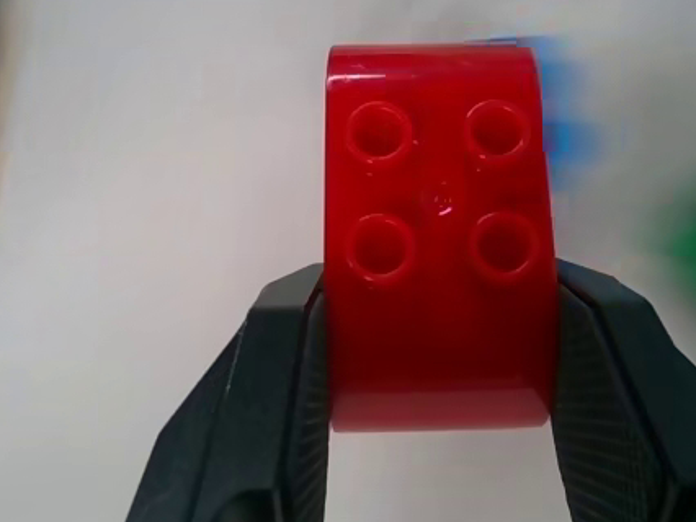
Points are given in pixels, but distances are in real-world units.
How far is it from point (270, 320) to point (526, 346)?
3.3 centimetres

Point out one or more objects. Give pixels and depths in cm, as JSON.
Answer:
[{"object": "red block", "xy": [443, 266], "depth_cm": 8.4}]

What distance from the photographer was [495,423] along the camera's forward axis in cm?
9.0

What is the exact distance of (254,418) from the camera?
65 millimetres

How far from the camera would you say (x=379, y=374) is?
0.279ft

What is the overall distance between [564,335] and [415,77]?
41mm

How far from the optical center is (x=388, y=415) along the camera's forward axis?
8.9 cm

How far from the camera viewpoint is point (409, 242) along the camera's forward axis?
8.4 centimetres

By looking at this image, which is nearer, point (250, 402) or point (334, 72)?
point (250, 402)

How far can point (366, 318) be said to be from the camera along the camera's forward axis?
0.084 meters

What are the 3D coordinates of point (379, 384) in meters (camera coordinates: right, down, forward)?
(0.004, 0.016, 0.086)

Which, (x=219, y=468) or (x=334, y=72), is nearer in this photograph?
(x=219, y=468)

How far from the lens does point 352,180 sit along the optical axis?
8.8 cm

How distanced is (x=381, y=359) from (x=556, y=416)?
25 millimetres

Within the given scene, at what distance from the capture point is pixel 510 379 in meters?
0.084

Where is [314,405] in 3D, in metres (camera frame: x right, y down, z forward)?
(-0.004, 0.016, 0.072)

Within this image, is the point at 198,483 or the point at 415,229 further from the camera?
the point at 415,229

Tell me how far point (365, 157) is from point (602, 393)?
0.141 ft
